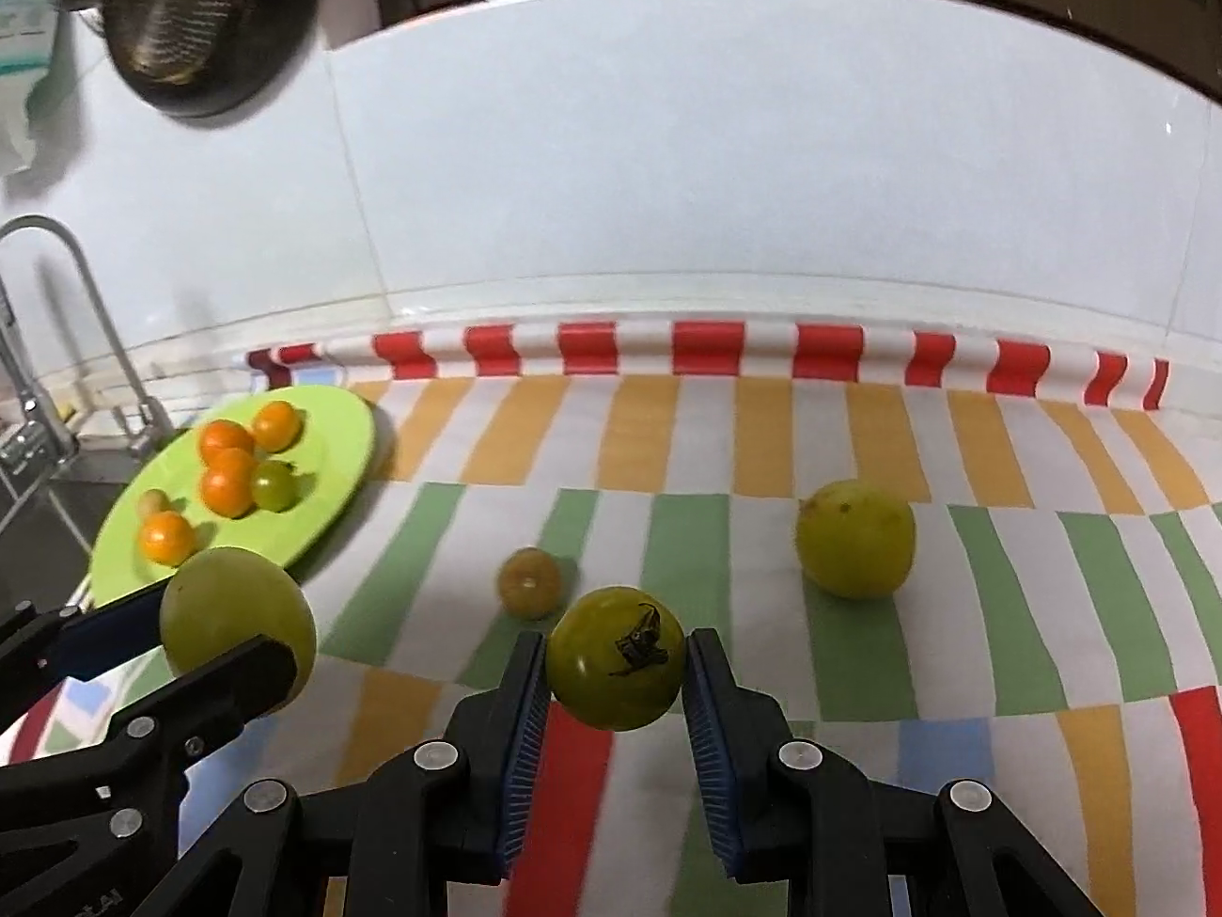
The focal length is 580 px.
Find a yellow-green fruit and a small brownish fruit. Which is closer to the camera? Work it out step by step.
Yellow-green fruit: pixel (854, 537), depth ≈ 19.7 cm
Small brownish fruit: pixel (528, 582), depth ≈ 22.2 cm
Compare the depths: 19.7 < 22.2
Answer: yellow-green fruit
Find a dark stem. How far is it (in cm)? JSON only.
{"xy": [647, 638], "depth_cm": 10.7}
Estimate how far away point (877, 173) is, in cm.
27.2
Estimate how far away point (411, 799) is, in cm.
6.4
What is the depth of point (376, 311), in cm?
39.1
